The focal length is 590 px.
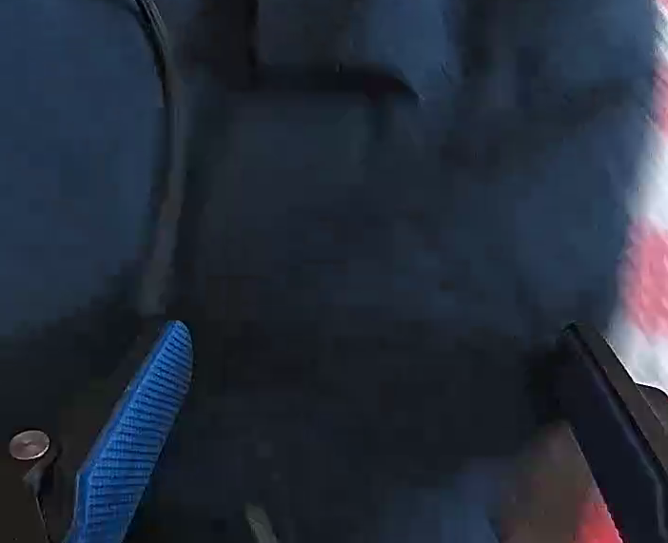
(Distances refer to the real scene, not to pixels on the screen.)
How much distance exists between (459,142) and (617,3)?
0.093 meters

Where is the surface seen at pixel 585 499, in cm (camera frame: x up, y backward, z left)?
(-6.1, -13.5, -6.2)

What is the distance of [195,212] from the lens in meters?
0.147

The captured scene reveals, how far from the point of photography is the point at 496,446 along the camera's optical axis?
0.131 metres

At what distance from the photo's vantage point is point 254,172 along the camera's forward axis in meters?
0.152

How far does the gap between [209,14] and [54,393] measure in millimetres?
123

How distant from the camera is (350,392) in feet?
0.434

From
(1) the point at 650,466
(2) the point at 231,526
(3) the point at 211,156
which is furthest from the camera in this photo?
(3) the point at 211,156

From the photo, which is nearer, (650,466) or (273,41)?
(650,466)

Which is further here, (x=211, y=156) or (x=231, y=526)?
(x=211, y=156)

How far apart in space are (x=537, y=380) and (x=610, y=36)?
12.1 cm

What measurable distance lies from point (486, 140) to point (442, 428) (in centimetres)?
7.9

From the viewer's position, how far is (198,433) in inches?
5.02

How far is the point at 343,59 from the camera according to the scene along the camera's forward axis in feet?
0.530

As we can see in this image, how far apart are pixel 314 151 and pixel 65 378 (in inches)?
3.42

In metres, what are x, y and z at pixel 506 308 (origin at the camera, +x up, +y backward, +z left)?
(-0.010, -0.140, -0.042)

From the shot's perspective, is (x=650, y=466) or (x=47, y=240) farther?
(x=47, y=240)

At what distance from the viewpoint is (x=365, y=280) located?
14.0cm

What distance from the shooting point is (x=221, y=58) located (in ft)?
0.547

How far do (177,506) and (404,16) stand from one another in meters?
0.149

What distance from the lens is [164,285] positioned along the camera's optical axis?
0.462ft

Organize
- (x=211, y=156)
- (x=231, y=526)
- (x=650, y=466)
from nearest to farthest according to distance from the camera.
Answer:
(x=650, y=466), (x=231, y=526), (x=211, y=156)

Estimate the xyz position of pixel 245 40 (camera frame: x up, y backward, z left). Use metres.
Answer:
(0.069, -0.169, 0.028)
